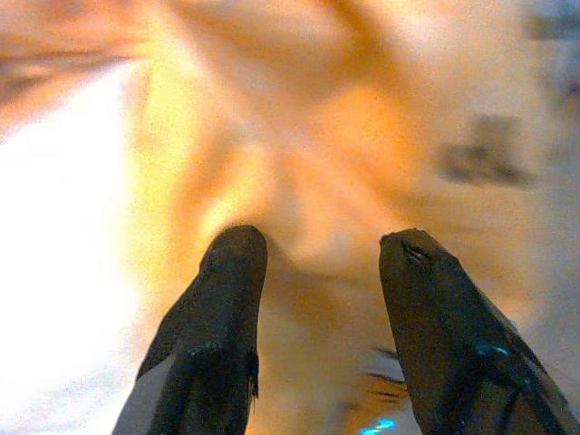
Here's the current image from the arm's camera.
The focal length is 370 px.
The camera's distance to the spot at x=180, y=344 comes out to 6.2 centimeters.
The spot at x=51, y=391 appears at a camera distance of 10.2 centimeters.
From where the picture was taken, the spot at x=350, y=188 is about 11.2 centimeters away.
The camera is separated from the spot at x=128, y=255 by 10.1 centimeters.
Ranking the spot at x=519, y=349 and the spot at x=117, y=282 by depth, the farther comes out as the spot at x=117, y=282.
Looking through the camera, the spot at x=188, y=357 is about 6.0 centimeters away.
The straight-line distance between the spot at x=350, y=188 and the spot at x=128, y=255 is 6.7 centimeters.
